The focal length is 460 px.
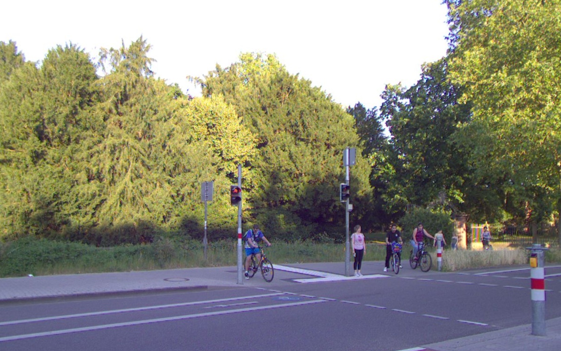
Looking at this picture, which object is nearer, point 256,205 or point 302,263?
point 302,263

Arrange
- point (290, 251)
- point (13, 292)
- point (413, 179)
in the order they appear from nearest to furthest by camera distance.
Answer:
point (13, 292) < point (290, 251) < point (413, 179)

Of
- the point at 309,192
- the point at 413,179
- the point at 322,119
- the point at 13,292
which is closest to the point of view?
the point at 13,292

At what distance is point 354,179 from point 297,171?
15.3 feet

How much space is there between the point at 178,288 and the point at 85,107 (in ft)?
85.1

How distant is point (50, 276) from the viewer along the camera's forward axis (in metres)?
12.6

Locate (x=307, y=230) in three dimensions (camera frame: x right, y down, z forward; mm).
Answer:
(2333, 4667, 41438)

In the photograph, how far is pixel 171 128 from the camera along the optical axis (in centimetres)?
3566

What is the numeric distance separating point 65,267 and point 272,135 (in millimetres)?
28318

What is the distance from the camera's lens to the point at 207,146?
3589 centimetres

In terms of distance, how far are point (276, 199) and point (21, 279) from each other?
3350 cm

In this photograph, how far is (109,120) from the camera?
3484cm

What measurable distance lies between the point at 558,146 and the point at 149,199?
2484cm

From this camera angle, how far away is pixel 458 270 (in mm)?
17578

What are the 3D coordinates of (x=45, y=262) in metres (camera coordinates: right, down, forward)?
(-7.89, 2.78, 14.53)

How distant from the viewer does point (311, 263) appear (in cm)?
1897

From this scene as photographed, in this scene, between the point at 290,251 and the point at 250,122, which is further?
the point at 250,122

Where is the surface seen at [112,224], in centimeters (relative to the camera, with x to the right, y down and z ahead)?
(-1243, 342, 3282)

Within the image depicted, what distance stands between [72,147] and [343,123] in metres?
23.1

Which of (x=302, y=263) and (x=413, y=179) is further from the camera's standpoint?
(x=413, y=179)

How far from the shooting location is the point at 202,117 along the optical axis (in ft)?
129

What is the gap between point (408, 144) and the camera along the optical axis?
52633 millimetres

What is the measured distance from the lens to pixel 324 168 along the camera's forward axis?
3916 centimetres
